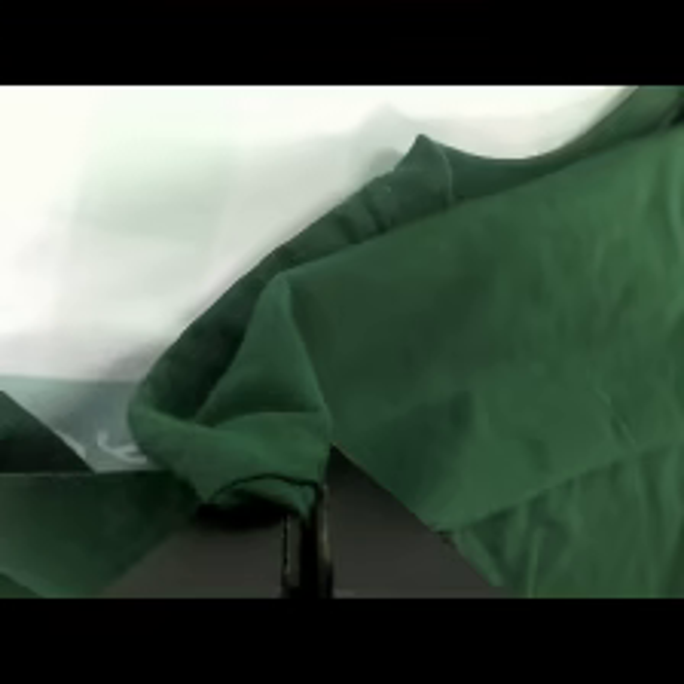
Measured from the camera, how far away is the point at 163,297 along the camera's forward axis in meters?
0.201

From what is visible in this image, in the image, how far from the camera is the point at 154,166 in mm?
191

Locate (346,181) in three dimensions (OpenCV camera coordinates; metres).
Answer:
(0.009, -0.053, 0.226)

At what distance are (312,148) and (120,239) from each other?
0.064m

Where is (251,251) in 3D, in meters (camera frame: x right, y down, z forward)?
(-0.019, -0.030, 0.214)

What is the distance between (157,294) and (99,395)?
31 mm

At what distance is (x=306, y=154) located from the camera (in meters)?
0.216

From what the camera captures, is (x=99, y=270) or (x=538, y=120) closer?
(x=99, y=270)

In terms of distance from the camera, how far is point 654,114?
0.896ft

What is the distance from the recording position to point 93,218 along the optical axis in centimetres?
18.5

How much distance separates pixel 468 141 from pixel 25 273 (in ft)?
0.498

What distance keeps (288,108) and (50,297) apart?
8.5 cm

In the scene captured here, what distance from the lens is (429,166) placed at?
0.748ft

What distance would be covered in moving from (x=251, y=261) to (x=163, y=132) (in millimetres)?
44

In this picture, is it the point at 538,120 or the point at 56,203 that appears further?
the point at 538,120

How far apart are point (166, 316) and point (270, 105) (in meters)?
0.066

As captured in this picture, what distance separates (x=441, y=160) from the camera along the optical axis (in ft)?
0.751

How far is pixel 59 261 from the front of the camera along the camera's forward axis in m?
0.183

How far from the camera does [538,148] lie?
27.2cm

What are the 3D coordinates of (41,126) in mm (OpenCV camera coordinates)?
(-65, -54, 173)
